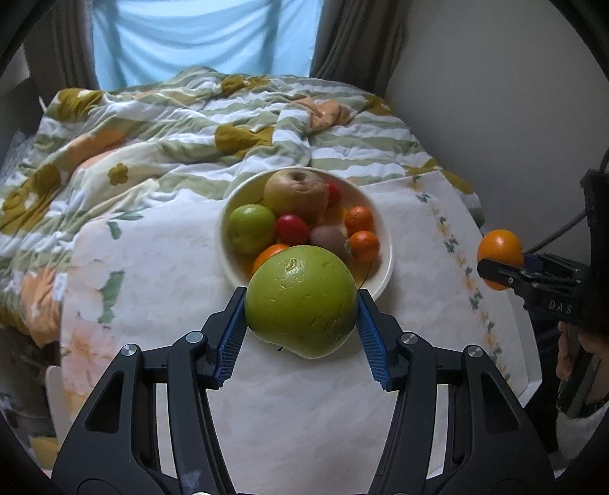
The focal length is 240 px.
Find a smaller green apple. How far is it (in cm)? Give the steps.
Pixel: (251, 234)
Opposite edges: (250, 256), (252, 204)
Span in the image = √((252 - 250)² + (256 - 204)²) = 52 px
Actual span ≈ 5.2 cm
Distance from the camera = focal length × actual span / span in the image = 240 × 5.2 / 52 = 24.0 cm
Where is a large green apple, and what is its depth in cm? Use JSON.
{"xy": [301, 301], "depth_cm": 8.5}
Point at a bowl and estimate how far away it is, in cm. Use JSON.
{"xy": [385, 263], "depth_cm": 25.2}
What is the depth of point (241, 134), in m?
0.605
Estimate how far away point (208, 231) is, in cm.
26.8
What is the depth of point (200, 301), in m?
0.221
